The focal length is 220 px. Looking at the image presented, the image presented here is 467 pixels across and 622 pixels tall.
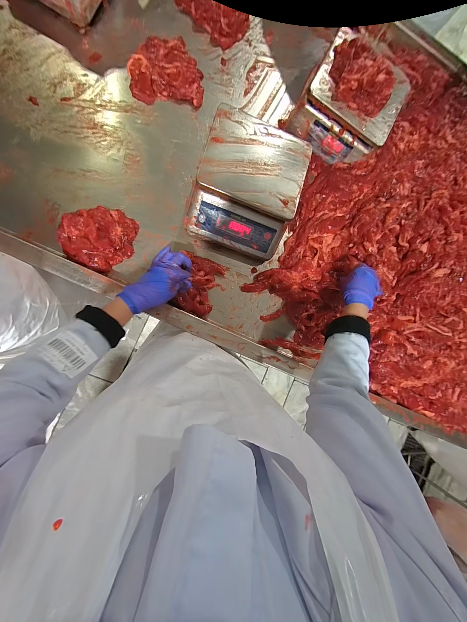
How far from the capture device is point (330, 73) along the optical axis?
1.647 feet

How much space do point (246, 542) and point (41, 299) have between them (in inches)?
21.86

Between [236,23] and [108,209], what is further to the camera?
[236,23]

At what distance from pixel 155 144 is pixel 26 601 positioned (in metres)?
0.711

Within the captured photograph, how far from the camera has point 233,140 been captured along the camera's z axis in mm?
461

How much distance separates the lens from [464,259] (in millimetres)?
506

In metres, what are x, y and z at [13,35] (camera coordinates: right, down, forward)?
(-0.486, -0.609, 0.490)

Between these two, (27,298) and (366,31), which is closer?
(27,298)

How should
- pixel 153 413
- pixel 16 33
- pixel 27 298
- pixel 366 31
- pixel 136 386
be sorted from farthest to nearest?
pixel 366 31, pixel 16 33, pixel 27 298, pixel 136 386, pixel 153 413

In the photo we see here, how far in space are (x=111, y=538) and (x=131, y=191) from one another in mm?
610

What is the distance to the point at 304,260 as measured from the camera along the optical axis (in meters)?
0.593

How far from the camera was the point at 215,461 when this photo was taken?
5.35 inches

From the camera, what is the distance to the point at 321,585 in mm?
126

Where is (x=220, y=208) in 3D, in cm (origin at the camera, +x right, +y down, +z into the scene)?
(-2.9, -22.7, 49.4)

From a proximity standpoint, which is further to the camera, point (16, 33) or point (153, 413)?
point (16, 33)

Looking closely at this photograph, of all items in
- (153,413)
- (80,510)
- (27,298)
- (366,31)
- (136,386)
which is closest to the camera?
(80,510)

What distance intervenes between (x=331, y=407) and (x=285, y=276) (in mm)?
335

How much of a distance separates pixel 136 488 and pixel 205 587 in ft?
0.200

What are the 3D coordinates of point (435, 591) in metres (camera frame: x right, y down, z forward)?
(0.129, 0.179, 0.141)

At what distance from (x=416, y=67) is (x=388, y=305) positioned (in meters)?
0.711

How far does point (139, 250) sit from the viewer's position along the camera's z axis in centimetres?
52.3

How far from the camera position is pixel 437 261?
0.520 m

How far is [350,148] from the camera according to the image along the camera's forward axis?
1.876 feet
